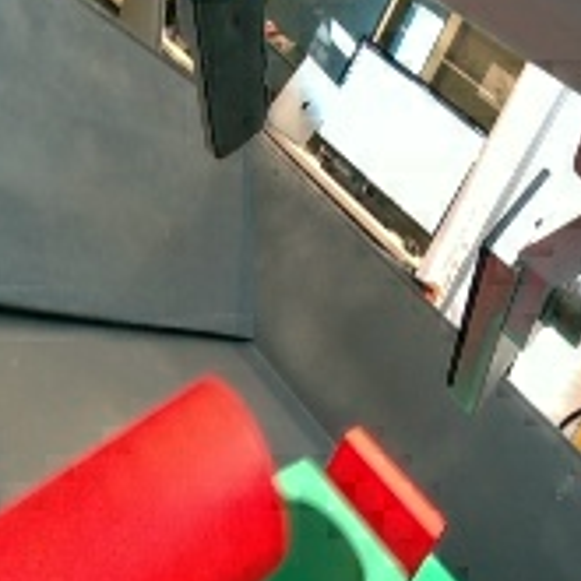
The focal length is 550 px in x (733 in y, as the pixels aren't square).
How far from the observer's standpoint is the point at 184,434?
0.480 ft

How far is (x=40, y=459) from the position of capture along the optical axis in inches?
11.88

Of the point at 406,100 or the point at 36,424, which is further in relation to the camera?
the point at 406,100

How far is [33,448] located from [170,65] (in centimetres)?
35.6

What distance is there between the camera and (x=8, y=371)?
1.109 ft

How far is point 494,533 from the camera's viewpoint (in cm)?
49.7

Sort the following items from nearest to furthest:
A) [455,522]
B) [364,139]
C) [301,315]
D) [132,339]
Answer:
[132,339]
[455,522]
[301,315]
[364,139]

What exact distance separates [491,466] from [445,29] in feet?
13.38

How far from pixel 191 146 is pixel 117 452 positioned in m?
0.46

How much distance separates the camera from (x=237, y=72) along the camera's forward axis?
6.11 inches

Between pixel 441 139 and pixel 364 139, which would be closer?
pixel 441 139

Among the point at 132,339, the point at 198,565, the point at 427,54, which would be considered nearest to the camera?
the point at 198,565

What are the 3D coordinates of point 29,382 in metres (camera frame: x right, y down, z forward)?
(-0.160, 0.043, 0.343)

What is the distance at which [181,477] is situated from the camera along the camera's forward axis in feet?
0.46

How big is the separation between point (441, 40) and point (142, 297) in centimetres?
413.1

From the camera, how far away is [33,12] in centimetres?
43.2

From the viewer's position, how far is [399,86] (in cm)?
246.0

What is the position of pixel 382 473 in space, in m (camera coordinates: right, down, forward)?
(0.049, 0.074, 0.288)

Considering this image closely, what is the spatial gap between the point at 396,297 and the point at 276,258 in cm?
14.5

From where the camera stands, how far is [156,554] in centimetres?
13.1

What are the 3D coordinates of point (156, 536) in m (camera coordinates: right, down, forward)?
(-0.032, 0.045, 0.132)

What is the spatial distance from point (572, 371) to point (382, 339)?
0.20 meters

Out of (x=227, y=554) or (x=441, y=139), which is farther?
(x=441, y=139)
